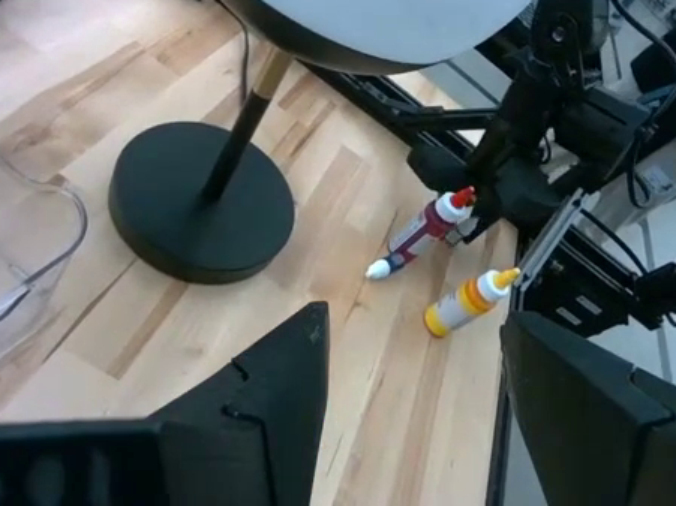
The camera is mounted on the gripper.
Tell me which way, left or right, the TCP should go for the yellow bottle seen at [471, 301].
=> Right.
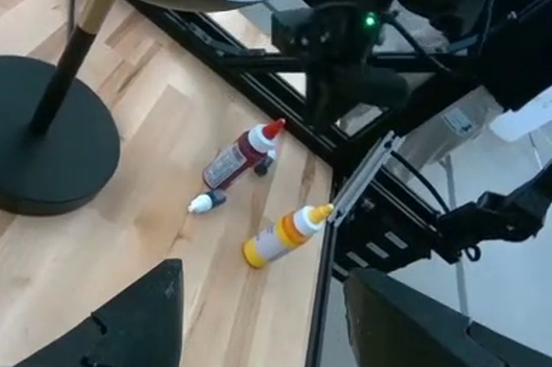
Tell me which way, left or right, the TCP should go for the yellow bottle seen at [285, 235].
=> Right.
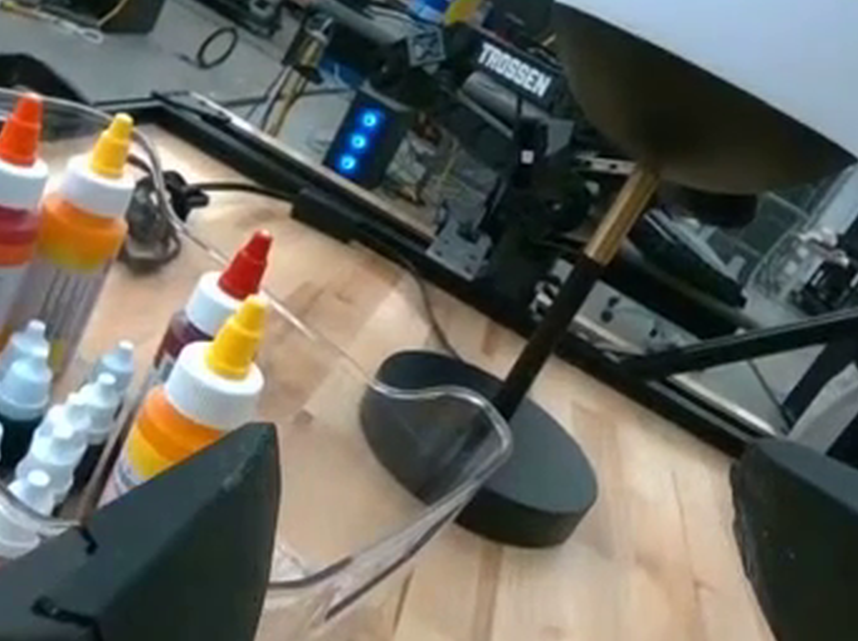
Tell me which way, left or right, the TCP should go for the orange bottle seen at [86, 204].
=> Left.
